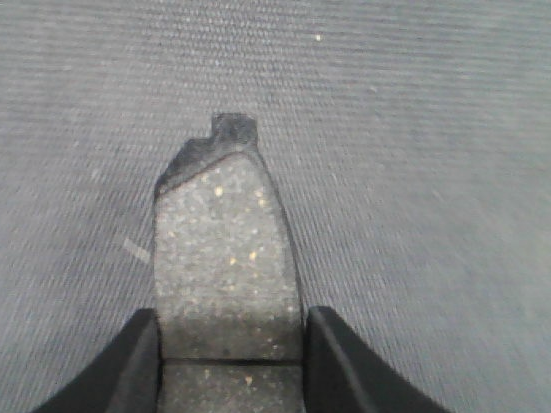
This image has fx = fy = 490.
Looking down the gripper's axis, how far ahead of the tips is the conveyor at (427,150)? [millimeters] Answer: Approx. 61 mm.
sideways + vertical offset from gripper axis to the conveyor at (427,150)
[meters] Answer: Right by 0.06 m, up by 0.03 m.
